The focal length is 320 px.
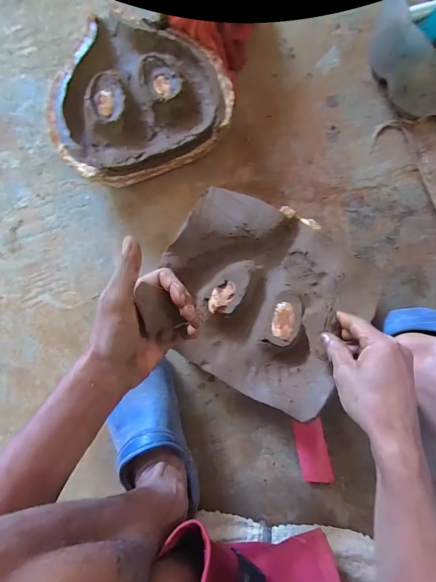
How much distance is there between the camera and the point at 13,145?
1.793ft

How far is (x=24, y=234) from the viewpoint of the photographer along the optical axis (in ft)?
1.775

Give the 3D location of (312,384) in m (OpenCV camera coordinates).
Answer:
(0.130, 0.129, 0.444)

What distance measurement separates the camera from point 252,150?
53.9 centimetres

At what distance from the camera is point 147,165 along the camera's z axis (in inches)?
20.00

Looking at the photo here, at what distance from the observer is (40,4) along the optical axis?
562 mm

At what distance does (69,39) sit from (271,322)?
0.605 meters

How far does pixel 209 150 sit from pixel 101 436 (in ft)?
1.681

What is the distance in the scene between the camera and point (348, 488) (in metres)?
0.498

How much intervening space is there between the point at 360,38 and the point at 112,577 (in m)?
0.769

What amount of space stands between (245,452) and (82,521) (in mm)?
324

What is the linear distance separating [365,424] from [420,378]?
16.6cm

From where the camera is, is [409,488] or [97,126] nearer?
[409,488]

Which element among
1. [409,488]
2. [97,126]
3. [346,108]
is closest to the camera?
[409,488]

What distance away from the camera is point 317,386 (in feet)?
1.442

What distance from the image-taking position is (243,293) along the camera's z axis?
1.531 ft

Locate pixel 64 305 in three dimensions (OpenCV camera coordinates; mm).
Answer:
(-253, 23, 532)

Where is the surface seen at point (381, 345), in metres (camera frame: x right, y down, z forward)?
(0.166, 0.055, 0.325)

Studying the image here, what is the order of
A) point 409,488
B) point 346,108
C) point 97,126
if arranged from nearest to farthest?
point 409,488, point 97,126, point 346,108

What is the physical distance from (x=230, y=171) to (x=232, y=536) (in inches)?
22.36

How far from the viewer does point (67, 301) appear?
20.98 inches

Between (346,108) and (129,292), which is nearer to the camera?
(129,292)
